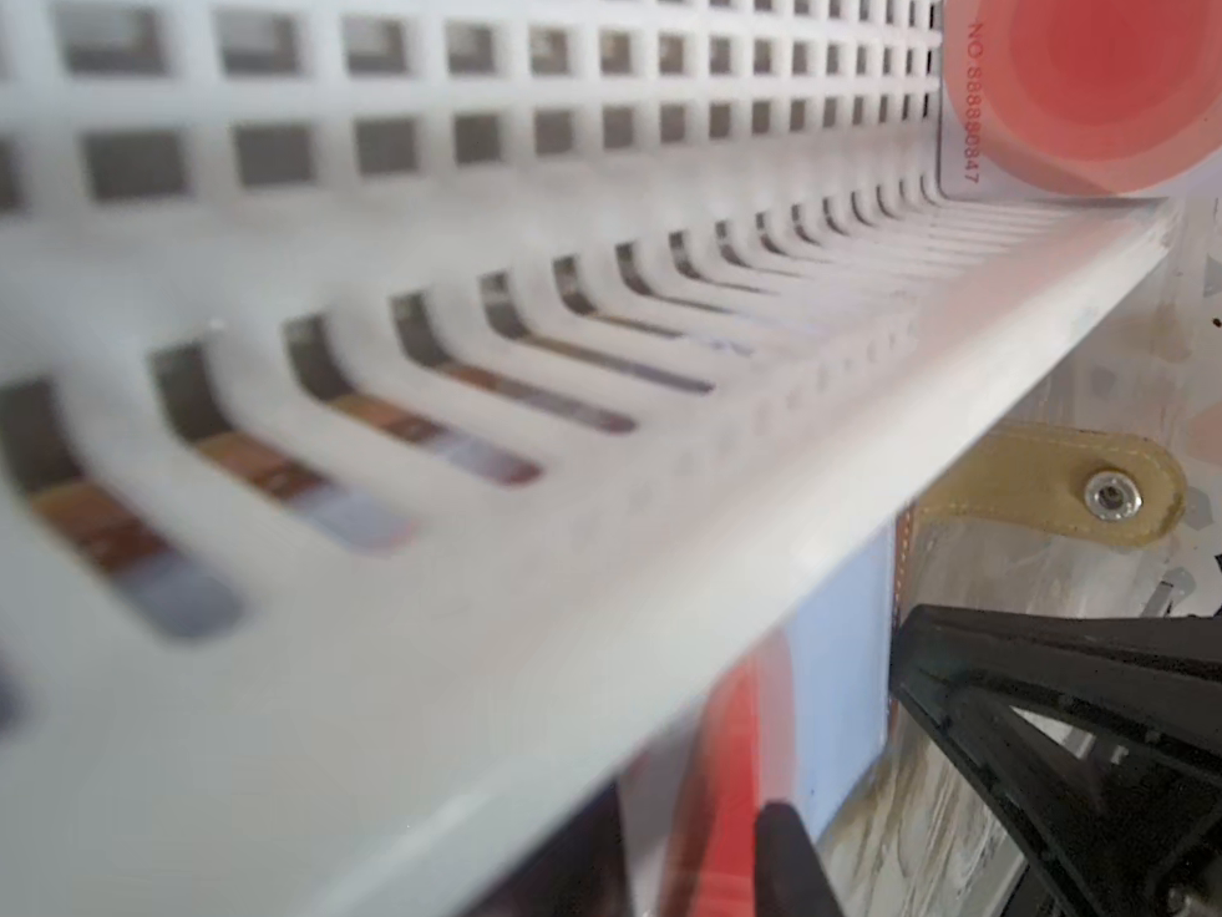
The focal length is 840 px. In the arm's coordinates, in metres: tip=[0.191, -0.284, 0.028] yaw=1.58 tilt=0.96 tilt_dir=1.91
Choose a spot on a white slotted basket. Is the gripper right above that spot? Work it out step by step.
White slotted basket: pixel (100, 11)
Where the gripper would land: (672, 861)
Offset right in the image ≈ -0.043 m
Offset up in the image ≈ 0.079 m
Image right, in the arm's axes = (cos(yaw), sin(yaw)) = (cos(1.58), sin(1.58)) = (-0.009, 1.000)
Image up, in the arm's axes = (-sin(yaw), cos(yaw)) = (-1.000, -0.009)
Move = offset right · image right + offset up · image up = -0.043 · (-0.009, 1.000) + 0.079 · (-1.000, -0.009) = (-0.079, -0.044) m
Goal = tip + move = (0.191, -0.284) + (-0.079, -0.044) = (0.112, -0.328) m
Distance to move = √((-0.079)² + (-0.044)²) = 0.090 m
Lined up (within 0.02 m)? 0.090 ≥ 0.02, so no
